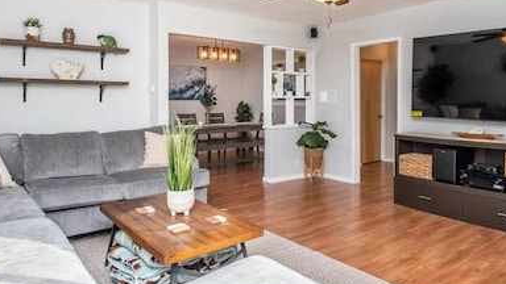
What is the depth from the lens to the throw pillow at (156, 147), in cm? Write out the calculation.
Opposite edges: (153, 132), (153, 167)
Real size across the view ≈ 38.3 cm
Apparent size = 167 - 132 = 35 px
Focal length ≈ 390 px
Depth = focal length · real size / apparent size = 390 · 38.3 / 35 = 426.8 cm
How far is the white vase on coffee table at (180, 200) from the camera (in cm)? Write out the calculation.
Opposite edges: (166, 200), (195, 200)
Real size across the view ≈ 19.1 cm
Apparent size = 195 - 166 = 29 px
Depth = focal length · real size / apparent size = 390 · 19.1 / 29 = 256.9 cm
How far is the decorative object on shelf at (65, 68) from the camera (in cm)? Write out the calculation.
Opposite edges: (50, 66), (83, 71)
Real size across the view ≈ 37.0 cm
Apparent size = √((83 - 50)² + (71 - 66)²) = 33 px
Depth = focal length · real size / apparent size = 390 · 37.0 / 33 = 437.3 cm
